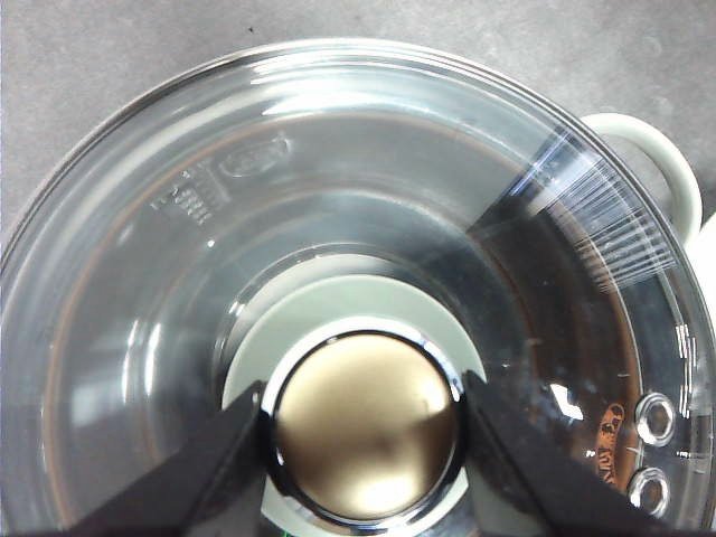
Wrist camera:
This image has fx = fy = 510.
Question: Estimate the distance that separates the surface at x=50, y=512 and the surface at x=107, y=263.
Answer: Approximately 3.2 inches.

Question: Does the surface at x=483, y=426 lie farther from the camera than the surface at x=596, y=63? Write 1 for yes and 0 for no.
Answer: 0

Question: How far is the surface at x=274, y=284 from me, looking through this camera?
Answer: Approximately 8.2 inches.

